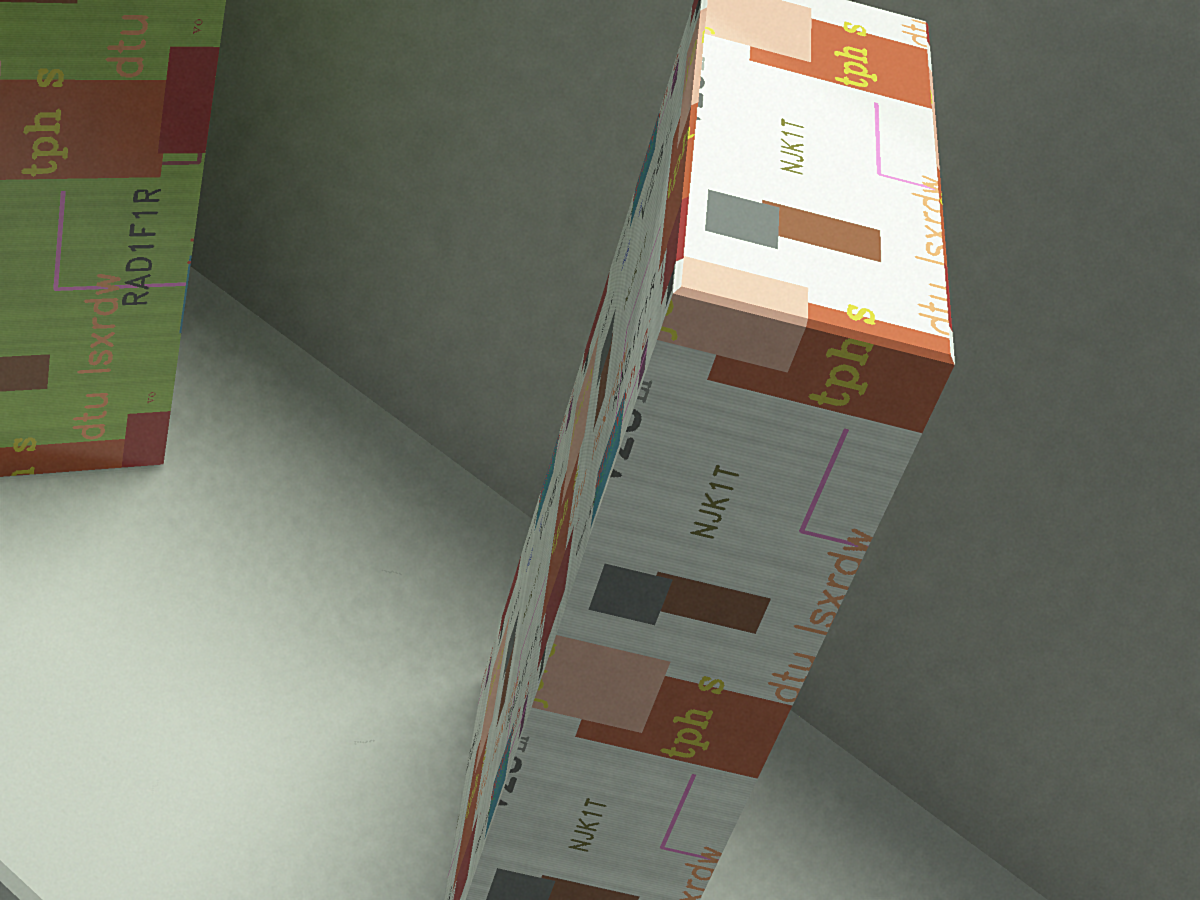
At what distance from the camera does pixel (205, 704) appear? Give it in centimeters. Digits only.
40.2
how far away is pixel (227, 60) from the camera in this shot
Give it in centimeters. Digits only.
45.9
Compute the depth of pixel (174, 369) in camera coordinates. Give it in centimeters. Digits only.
42.8
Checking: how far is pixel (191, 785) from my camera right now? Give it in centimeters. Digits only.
38.6
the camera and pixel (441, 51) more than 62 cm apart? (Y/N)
N
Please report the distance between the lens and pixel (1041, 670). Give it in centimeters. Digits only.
39.2
